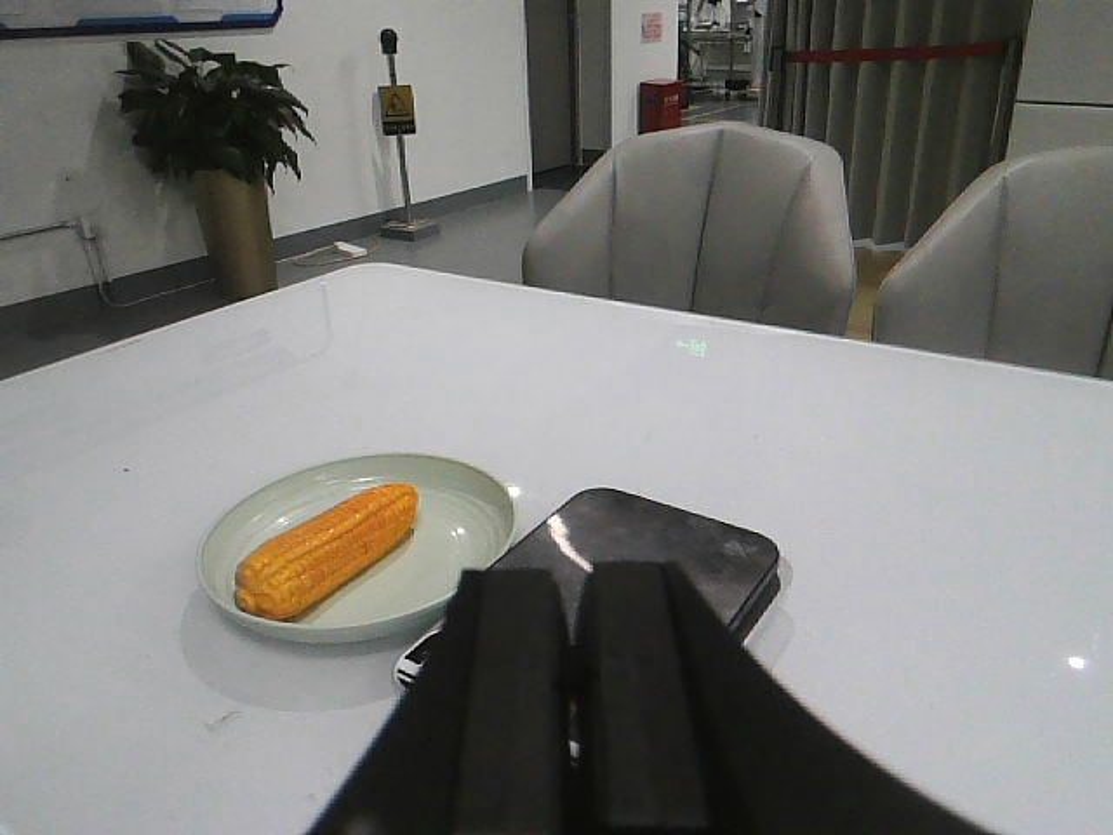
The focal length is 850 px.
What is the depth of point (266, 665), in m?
0.47
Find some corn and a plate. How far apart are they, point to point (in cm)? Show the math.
Corn: at (303, 564), depth ≈ 49.0 cm
Plate: at (465, 508), depth ≈ 59.4 cm
Gap across the image ≈ 8.3 cm
Depth gap = 59.4 − 49.0 = 10.4 cm
Total distance = √(gap across the image² + depth gap²) = √(8.3² + 10.4²) = 13.3 cm
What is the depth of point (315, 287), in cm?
113.5
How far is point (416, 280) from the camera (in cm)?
115.2
